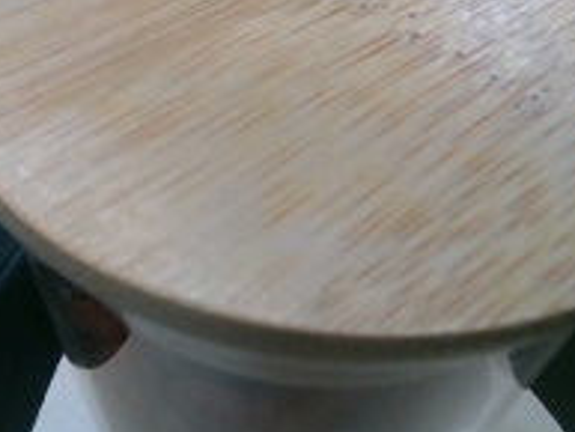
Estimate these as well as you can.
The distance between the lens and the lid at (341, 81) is 60 millimeters.
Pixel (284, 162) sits 54 millimeters from the camera.
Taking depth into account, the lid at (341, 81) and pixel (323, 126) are 6 millimeters apart.
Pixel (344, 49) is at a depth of 63 millimeters.
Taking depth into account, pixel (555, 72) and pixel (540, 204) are 17 millimeters apart.
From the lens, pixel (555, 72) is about 63 millimeters away.
